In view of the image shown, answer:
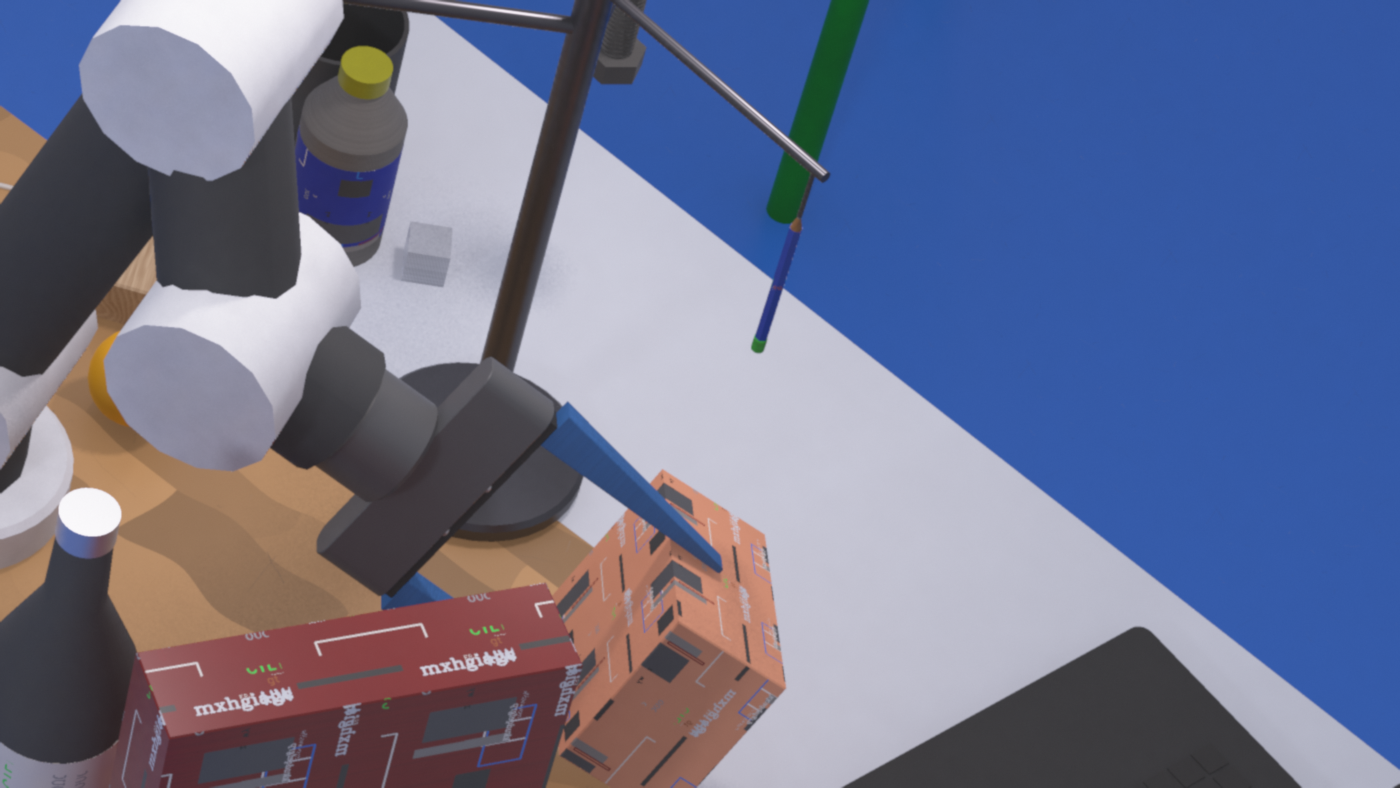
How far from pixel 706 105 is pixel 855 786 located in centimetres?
134.3

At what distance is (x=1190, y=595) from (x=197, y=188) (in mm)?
1476

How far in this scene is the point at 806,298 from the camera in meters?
3.965

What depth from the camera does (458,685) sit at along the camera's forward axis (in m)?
2.446

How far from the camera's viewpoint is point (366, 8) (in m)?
3.050

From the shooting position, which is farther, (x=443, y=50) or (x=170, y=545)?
(x=443, y=50)

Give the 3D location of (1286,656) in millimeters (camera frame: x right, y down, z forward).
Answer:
(439, 196, 3821)

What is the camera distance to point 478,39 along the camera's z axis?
4.081 metres

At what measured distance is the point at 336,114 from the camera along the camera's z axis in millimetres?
2938

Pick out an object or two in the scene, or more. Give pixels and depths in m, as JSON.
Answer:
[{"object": "box", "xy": [669, 647], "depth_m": 2.611}]

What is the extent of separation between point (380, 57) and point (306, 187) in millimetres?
94

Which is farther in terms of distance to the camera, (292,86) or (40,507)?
(40,507)

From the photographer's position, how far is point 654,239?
308.5 centimetres

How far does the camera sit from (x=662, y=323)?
3040 mm

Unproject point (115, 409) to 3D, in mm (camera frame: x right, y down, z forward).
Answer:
(-328, 9, 2869)

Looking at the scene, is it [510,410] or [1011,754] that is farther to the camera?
[1011,754]

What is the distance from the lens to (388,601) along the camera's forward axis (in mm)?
2670

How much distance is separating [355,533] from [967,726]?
414mm
